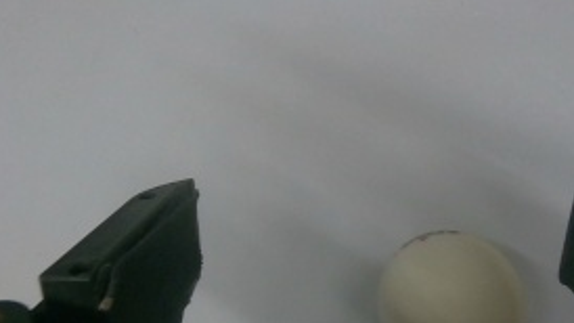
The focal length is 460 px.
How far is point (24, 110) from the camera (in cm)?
19.5
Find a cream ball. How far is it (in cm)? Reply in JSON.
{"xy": [453, 305], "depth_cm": 11.4}
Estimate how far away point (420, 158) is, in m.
0.169
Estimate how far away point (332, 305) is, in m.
0.152
